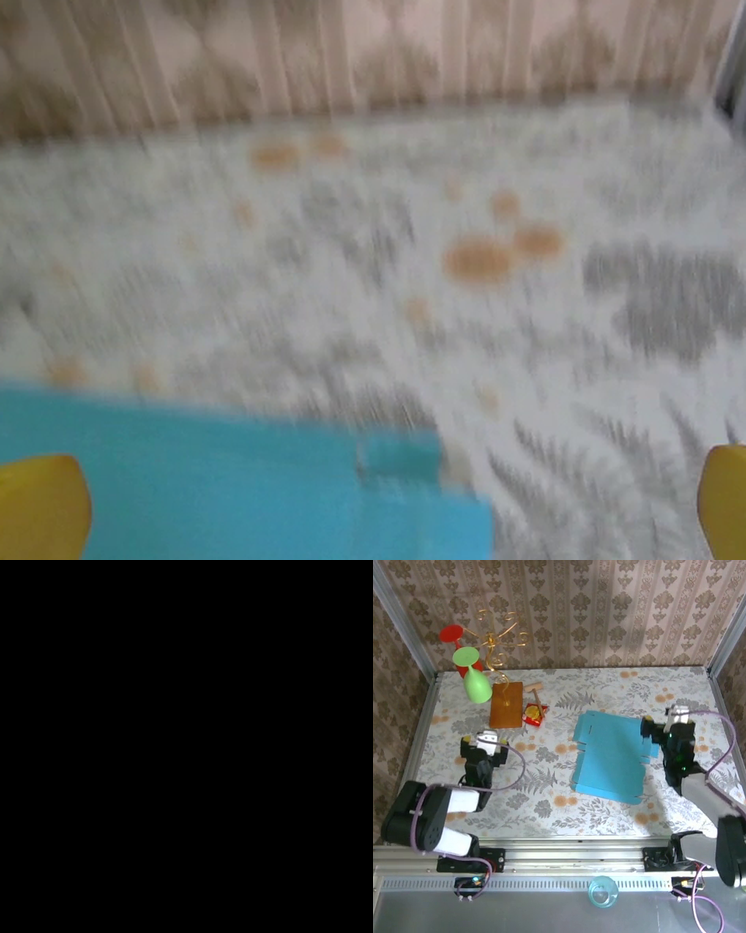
Operator: Could you estimate how far the paper box seen at (194, 517) is from the camera? No need to be exact.
Robot: 269 millimetres
Operator: Hey, which is nearer the camera, the surface at (452, 24) or the surface at (373, 554)?
Robot: the surface at (373, 554)
Operator: Quick one: depth of the surface at (600, 473)? No need to be exact.
Robot: 270 millimetres
Operator: How much farther into the scene does the surface at (144, 184) lie than the surface at (594, 285)? No need to be exact.
Robot: 95 millimetres
Operator: How far from the camera would you say the surface at (432, 32) is? No need to be exact.
Robot: 456 millimetres
